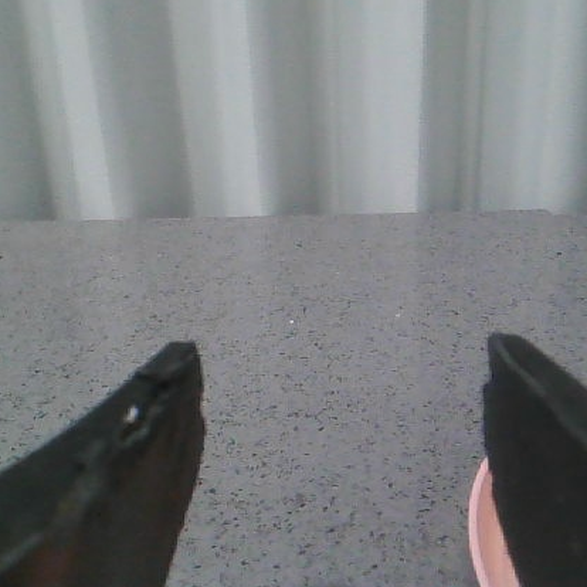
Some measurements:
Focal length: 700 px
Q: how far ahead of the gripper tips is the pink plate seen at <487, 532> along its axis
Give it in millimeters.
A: 122 millimeters
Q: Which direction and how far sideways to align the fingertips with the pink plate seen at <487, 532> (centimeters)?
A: right 6.1 centimeters
